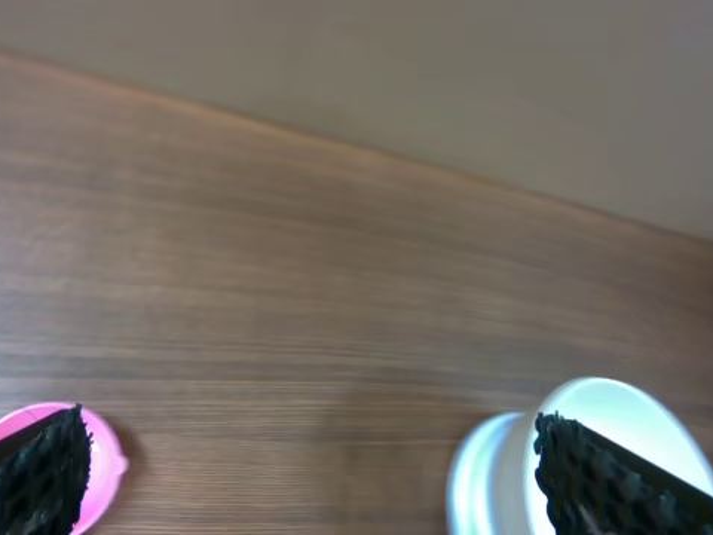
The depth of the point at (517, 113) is forty-five centimetres.
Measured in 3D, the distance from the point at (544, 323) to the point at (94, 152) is forty-three centimetres.
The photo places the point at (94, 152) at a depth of thirty-six centimetres.
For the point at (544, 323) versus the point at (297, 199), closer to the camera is the point at (297, 199).
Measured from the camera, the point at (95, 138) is thirty-six centimetres away.
